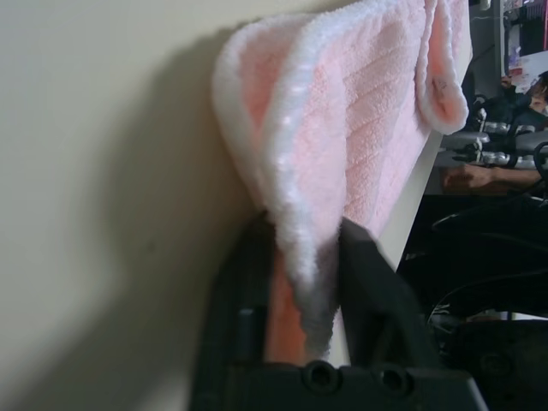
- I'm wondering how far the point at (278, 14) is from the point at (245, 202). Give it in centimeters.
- about 7.9 cm
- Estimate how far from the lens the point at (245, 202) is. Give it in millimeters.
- about 120 mm
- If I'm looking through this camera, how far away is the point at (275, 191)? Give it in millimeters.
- about 96 mm
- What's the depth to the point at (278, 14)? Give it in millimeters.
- about 136 mm
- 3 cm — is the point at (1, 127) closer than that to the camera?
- no
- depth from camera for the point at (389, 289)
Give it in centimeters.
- about 8.4 cm
